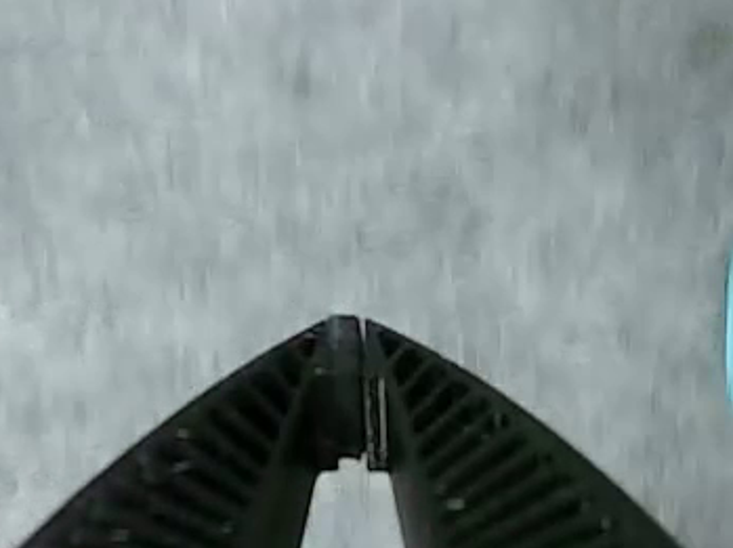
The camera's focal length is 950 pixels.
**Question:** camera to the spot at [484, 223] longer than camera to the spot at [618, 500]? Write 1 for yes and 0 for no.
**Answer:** 1

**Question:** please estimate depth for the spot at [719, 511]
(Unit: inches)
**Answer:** Around 9.3 in.

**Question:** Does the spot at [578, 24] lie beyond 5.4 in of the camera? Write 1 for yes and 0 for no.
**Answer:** 1

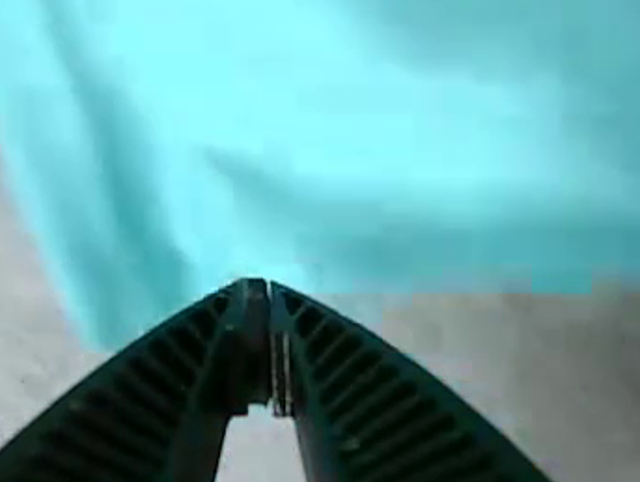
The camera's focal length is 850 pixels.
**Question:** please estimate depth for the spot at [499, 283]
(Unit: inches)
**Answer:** Around 8.2 in.

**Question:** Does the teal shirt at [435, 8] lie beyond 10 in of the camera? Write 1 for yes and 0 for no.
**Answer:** 0

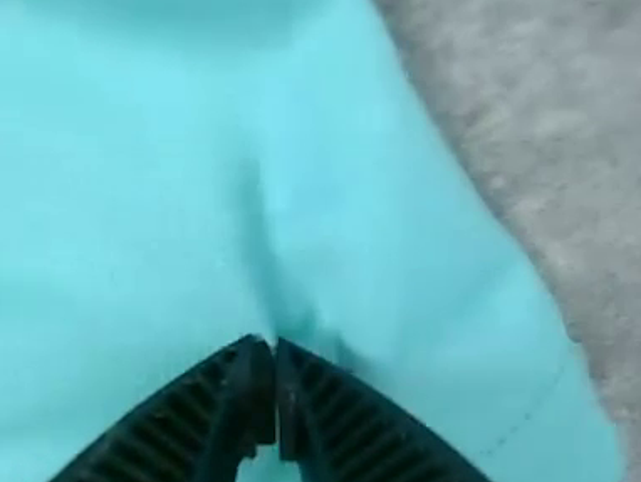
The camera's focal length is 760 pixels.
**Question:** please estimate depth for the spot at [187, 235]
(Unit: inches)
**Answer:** Around 5.3 in.

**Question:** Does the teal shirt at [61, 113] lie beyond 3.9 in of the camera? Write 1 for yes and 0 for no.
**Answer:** 1

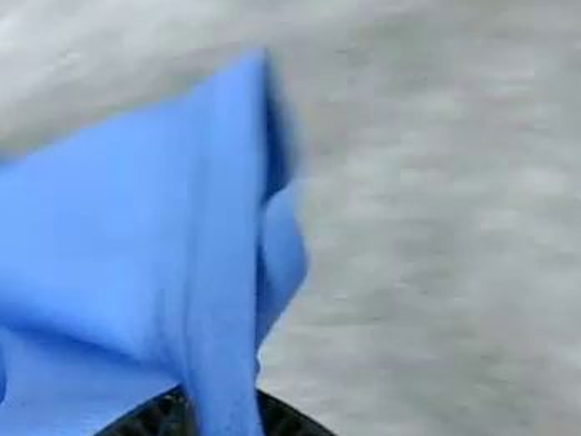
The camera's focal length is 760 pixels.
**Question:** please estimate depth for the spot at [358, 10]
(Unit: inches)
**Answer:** Around 10.4 in.

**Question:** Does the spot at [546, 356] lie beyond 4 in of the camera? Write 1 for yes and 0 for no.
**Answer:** 1

